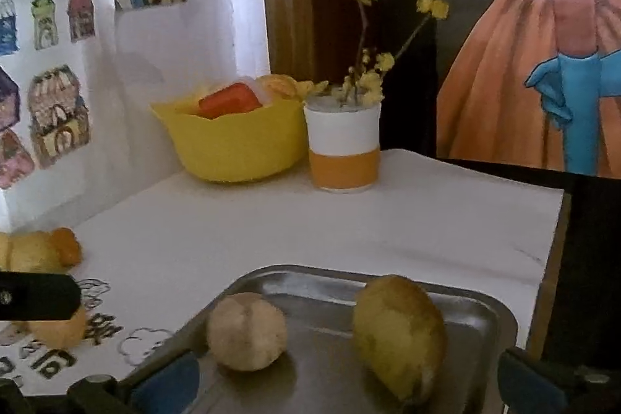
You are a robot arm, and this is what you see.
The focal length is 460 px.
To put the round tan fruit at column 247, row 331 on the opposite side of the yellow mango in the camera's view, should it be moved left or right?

right

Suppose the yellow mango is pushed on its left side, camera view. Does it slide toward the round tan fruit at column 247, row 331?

no

